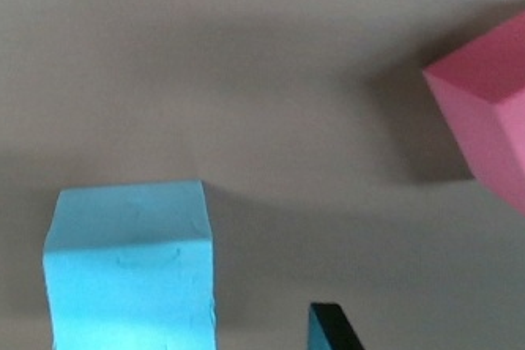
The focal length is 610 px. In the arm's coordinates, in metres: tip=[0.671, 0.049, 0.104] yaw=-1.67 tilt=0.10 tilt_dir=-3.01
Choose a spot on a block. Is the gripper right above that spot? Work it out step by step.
Block: at (126, 248)
Spot straight below the gripper: (139, 210)
Gap right in the picture ~ -0.004 m
Gap up in the picture ~ -0.005 m
Picture right, in the arm's axes = (cos(yaw), sin(yaw)) = (cos(-1.67), sin(-1.67)) = (-0.099, -0.995)
Picture up, in the arm's axes = (-sin(yaw), cos(yaw)) = (0.995, -0.099)
Move = gap right * picture right + gap up * picture up = -0.004 * (-0.099, -0.995) + (-0.005) * (0.995, -0.099) = (-0.005, 0.004) m
Goal = tip + move = (0.671, 0.049) + (-0.005, 0.004) = (0.666, 0.053) m
Length of the move = sqrt((-0.005)**2 + 0.004**2) = 0.006 m
Lined up (within 0.02 m)? 0.006 < 0.02, so yes
